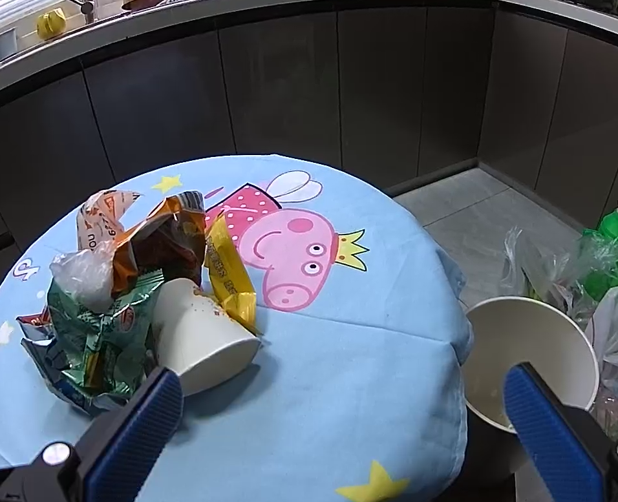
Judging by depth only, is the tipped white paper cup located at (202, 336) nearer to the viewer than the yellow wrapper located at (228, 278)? yes
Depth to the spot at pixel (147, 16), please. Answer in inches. 29.4 inches
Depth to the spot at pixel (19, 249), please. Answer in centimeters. 88.1 centimeters
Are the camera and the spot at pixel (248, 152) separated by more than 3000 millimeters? no
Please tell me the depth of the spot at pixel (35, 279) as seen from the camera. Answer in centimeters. 43.3 centimeters
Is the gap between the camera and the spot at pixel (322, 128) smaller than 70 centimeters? no
